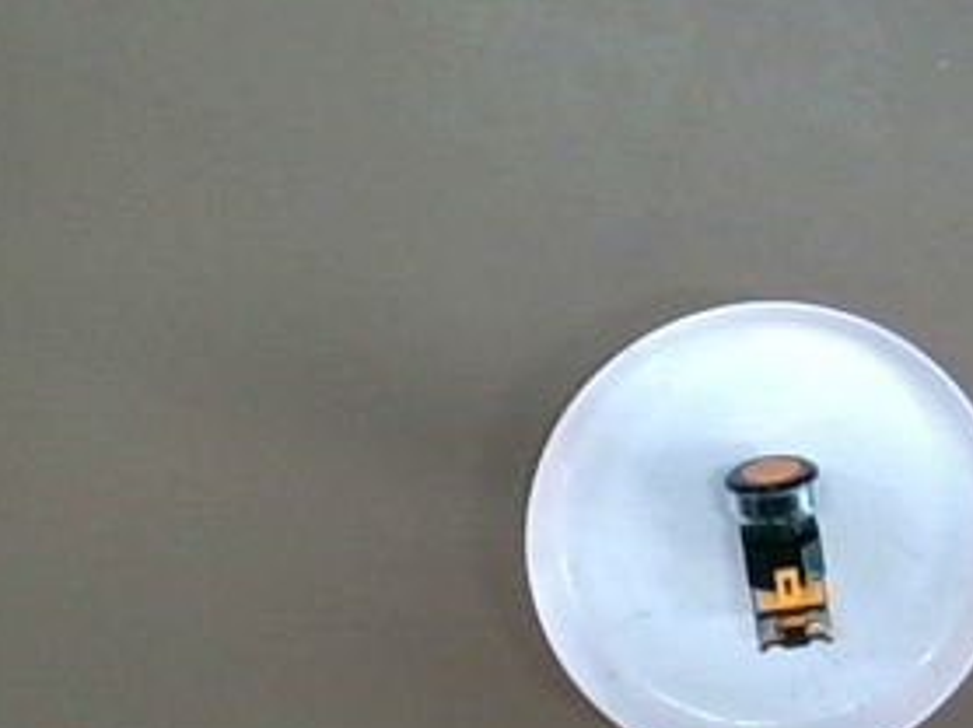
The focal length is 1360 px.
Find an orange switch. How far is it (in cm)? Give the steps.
Location: (775, 544)
Edges: (767, 456), (804, 642)
Apparent span = √((804 - 767)² + (642 - 456)²) = 190 px
Real span ≈ 7.0 cm
Depth = focal length · real span / apparent span = 1360 · 7.0 / 190 = 50.1 cm
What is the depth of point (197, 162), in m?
0.509
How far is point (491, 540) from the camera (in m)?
0.536
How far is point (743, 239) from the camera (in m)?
0.510
